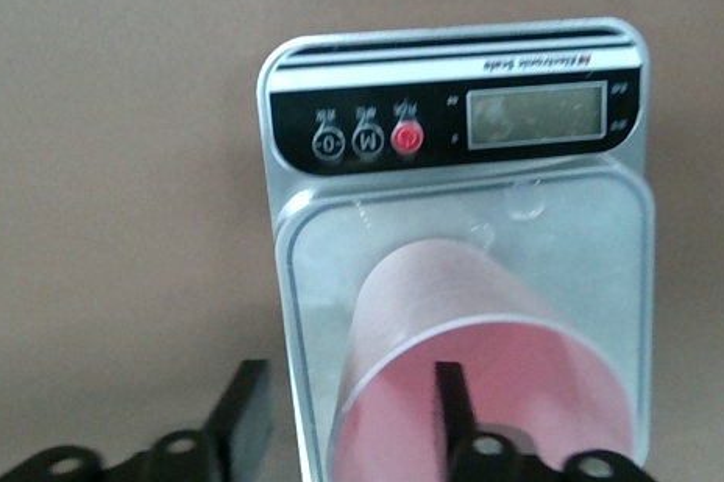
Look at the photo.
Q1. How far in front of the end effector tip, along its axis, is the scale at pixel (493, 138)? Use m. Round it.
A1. 0.06 m

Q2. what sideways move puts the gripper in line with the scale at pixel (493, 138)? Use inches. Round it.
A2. right 2 in

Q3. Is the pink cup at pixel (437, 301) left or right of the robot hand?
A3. right

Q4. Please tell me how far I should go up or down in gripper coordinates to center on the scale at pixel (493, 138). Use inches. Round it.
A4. up 3 in

